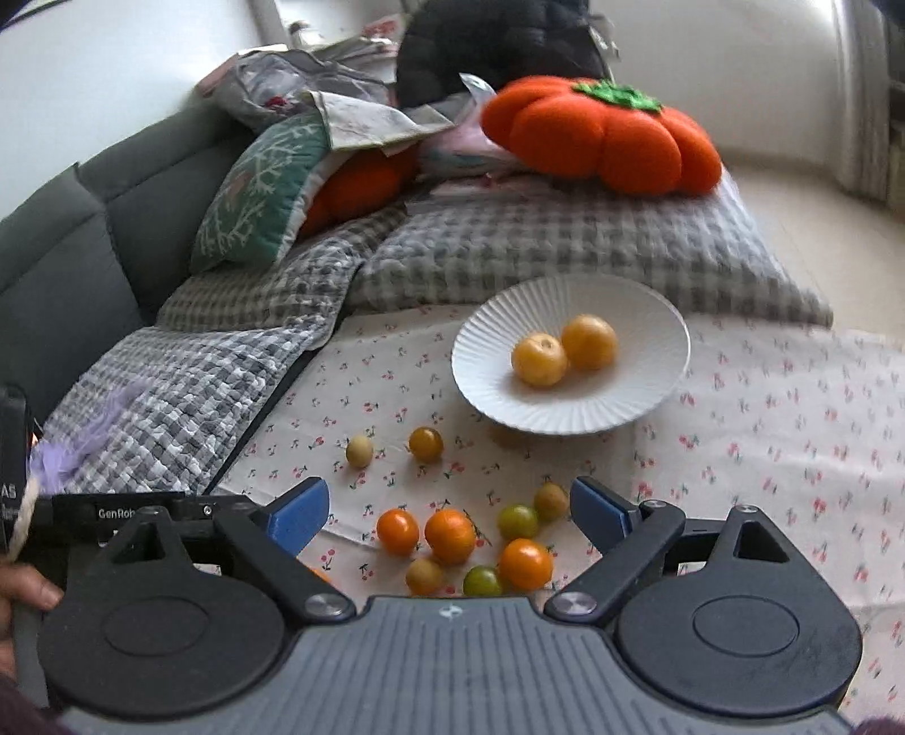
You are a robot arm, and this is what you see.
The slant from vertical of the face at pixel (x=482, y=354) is 63°.
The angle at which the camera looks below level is 40°.
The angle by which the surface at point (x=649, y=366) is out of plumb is 58°.
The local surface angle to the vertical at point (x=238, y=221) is 39°.
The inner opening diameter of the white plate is 196 millimeters.
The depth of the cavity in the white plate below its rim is 35 millimeters.
